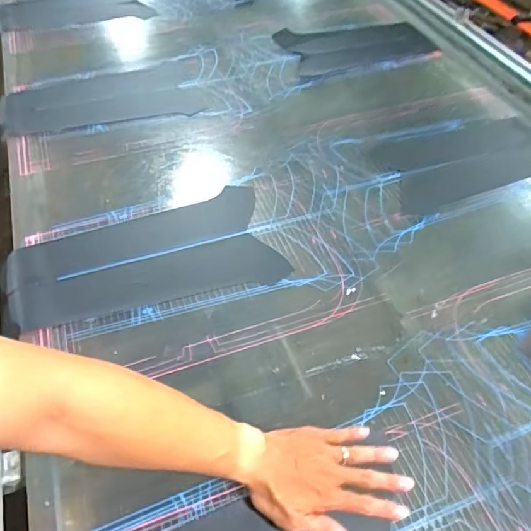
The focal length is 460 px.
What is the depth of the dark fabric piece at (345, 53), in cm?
119.2
